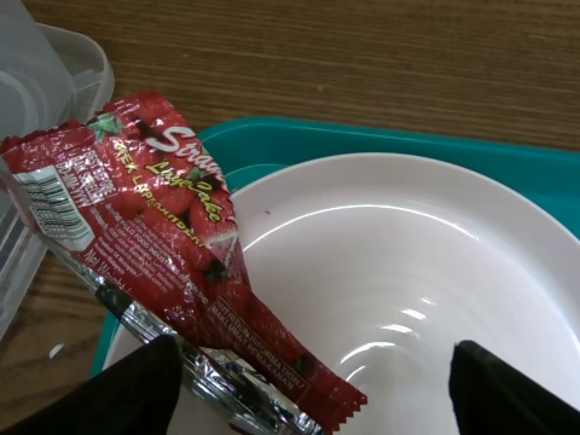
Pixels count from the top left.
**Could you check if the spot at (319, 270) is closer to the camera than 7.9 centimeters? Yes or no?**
no

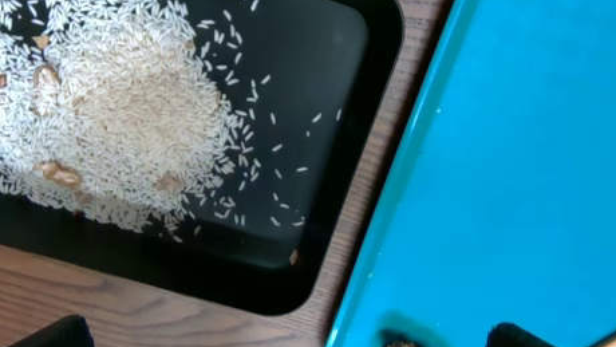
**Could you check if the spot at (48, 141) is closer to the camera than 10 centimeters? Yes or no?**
no

